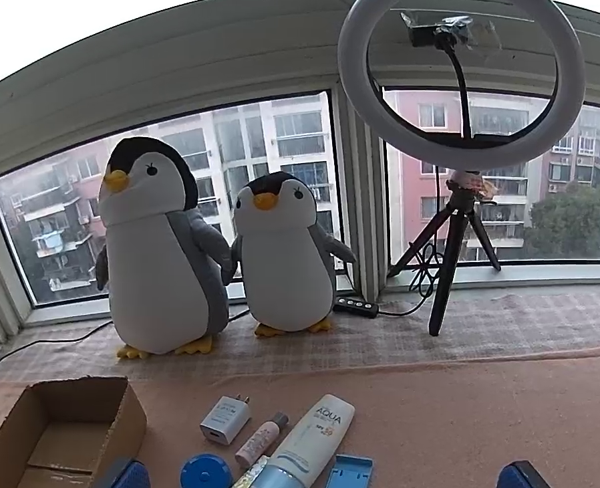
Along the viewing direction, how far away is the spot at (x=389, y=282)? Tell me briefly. Around 24.8 in.
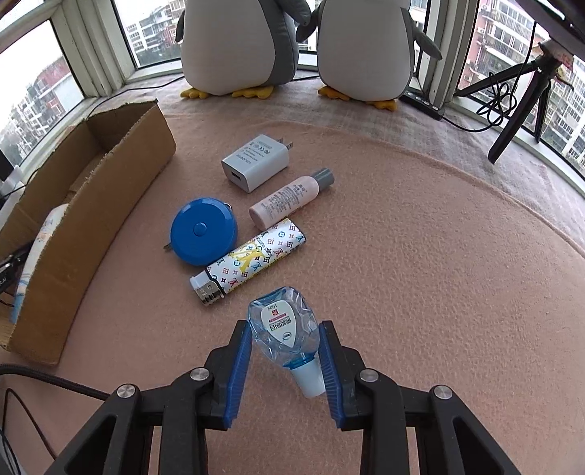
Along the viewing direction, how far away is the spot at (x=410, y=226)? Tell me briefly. Around 7.2 in.
